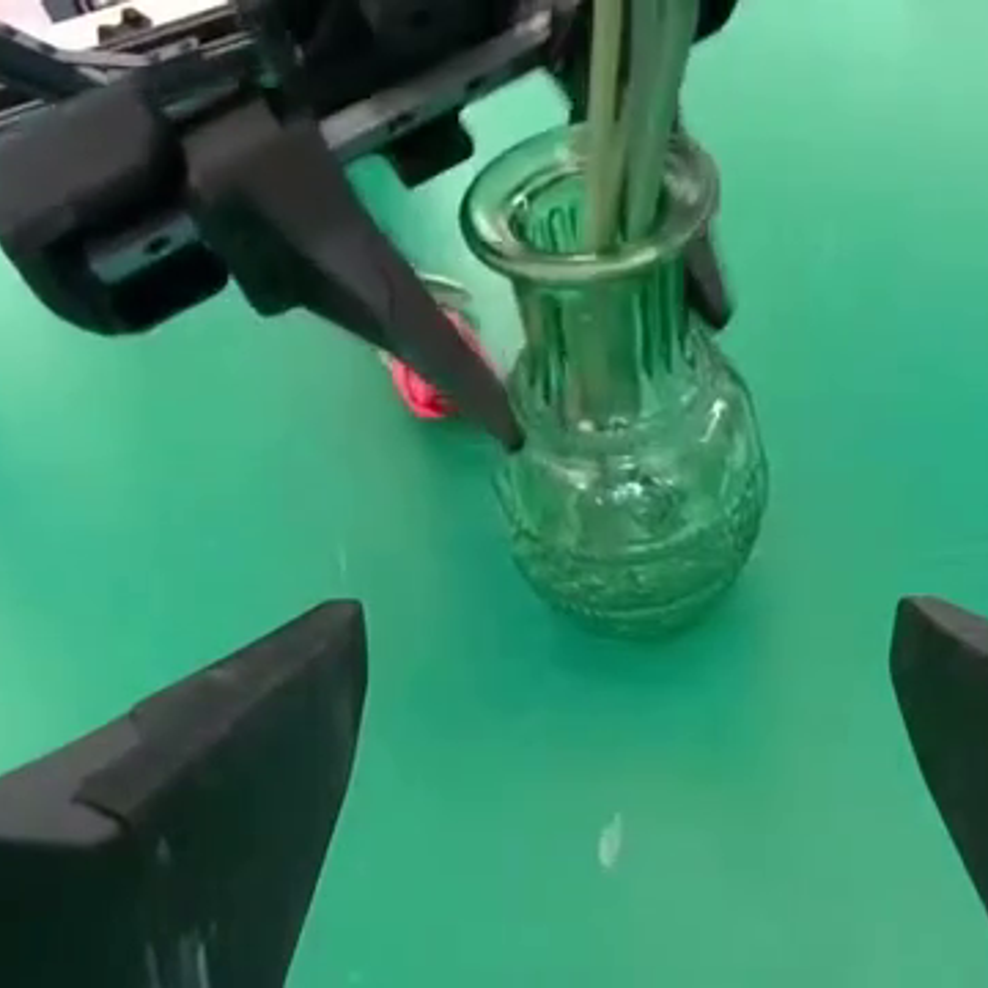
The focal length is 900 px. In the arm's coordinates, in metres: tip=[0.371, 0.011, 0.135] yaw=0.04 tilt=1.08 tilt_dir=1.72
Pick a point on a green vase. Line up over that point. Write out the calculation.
Green vase: at (635, 478)
Where the gripper would land: (700, 924)
Gap right in the picture ≈ -0.003 m
Gap up in the picture ≈ 0.082 m
Picture right, in the arm's axes = (cos(yaw), sin(yaw)) = (cos(0.04), sin(0.04)) = (0.999, 0.040)
Picture up, in the arm's axes = (-sin(yaw), cos(yaw)) = (-0.040, 0.999)
Move = gap right * picture right + gap up * picture up = -0.003 * (0.999, 0.040) + 0.082 * (-0.040, 0.999) = (-0.006, 0.082) m
Goal = tip + move = (0.371, 0.011) + (-0.006, 0.082) = (0.365, 0.093) m
Length of the move = sqrt((-0.006)^2 + 0.082^2) = 0.082 m
Lined up before moving (within 0.02 m)? 0.082 >= 0.02, so no
